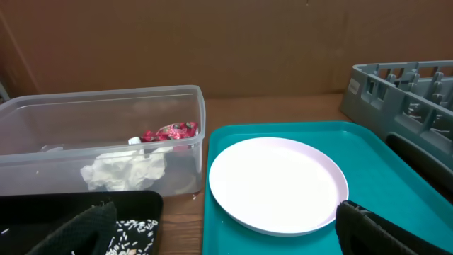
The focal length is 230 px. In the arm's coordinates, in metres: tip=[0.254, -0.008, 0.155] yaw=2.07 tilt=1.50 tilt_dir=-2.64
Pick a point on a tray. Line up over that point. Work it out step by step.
Tray: pixel (375, 151)
Going straight down, the gripper lands: below the picture
Offset right in the picture ≈ 0.258 m
Offset up in the picture ≈ 0.259 m
Picture right, in the arm's axes = (cos(yaw), sin(yaw)) = (cos(2.07), sin(2.07)) = (-0.479, 0.878)
Picture up, in the arm's axes = (-sin(yaw), cos(yaw)) = (-0.878, -0.479)
Move = offset right × picture right + offset up × picture up = 0.258 × (-0.479, 0.878) + 0.259 × (-0.878, -0.479) = (-0.351, 0.102) m
Goal = tip + move = (0.254, -0.008) + (-0.351, 0.102) = (-0.097, 0.094) m
Length of the move = √((-0.351)² + 0.102²) = 0.366 m
Lined up already (within 0.02 m)? 0.366 ≥ 0.02, so no
